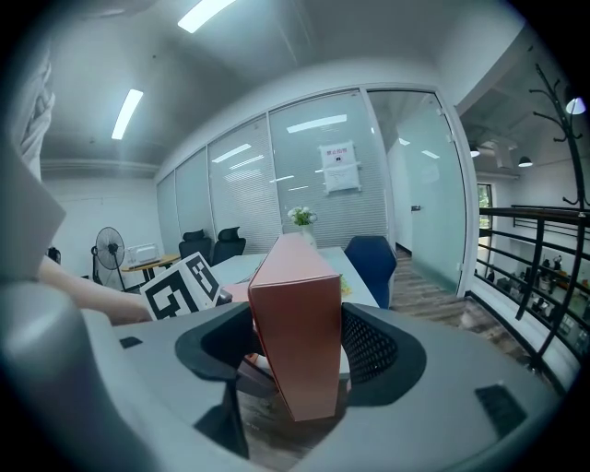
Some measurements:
- Which one is less deep in the scene, the point at <218, 207> or the point at <283, 159>?
A: the point at <283, 159> B: the point at <218, 207>
- A: the point at <283, 159>
- What's the depth to the point at <262, 162>?
A: 9.7 ft B: 5.0 ft C: 2.6 ft D: 1.3 ft
- B: 5.0 ft
- Is the point at <276, 132> more distant from the camera than 2 ft?
A: Yes B: No
- A: Yes
- How far apart are the point at <261, 225> and the point at <276, 132> in real space, point to point?
A: 2.3 ft B: 1.4 ft C: 3.7 ft D: 5.9 ft
- C: 3.7 ft
- What's the distance from my viewpoint to the point at <241, 265>?
A: 3.3 ft B: 2.0 ft
- A: 3.3 ft
- how about the point at <261, 225>, is it farther than 3 ft from the camera
A: Yes B: No
- A: Yes
